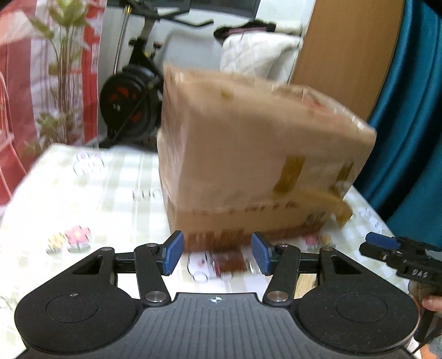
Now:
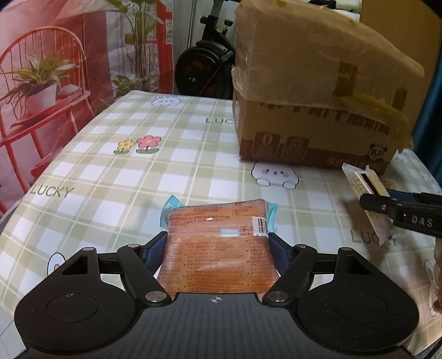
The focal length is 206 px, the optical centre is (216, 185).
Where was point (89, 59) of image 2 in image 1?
[12, 97]
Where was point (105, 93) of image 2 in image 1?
[29, 134]
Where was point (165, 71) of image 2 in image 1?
[89, 103]
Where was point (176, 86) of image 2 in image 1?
[100, 115]
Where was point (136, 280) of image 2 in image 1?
on the gripper
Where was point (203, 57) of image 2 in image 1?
[129, 84]
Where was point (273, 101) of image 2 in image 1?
[206, 208]
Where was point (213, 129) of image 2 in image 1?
[141, 211]
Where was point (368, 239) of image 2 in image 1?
hidden
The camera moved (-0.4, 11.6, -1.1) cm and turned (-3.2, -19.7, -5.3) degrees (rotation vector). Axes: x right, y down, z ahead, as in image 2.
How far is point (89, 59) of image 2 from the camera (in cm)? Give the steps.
In image 1: (12, 97)
Lens distortion: too large to triangulate
Depth by eye: about 60.1 cm
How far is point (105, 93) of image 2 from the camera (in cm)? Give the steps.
In image 1: (29, 134)
Lens distortion: too large to triangulate
Depth by eye: about 76.2 cm
